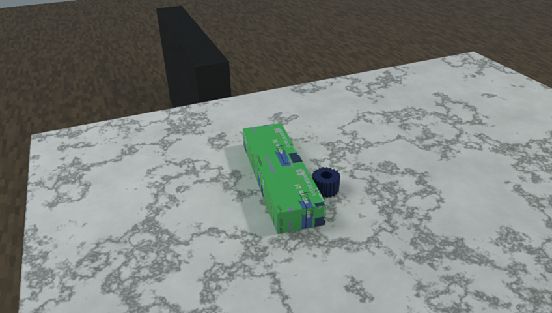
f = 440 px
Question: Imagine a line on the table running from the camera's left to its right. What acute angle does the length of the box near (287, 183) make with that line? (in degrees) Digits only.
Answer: 75

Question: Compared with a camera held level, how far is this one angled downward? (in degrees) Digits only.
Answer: 35

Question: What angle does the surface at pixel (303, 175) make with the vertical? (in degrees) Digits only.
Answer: 90

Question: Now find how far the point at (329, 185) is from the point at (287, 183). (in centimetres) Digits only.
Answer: 5

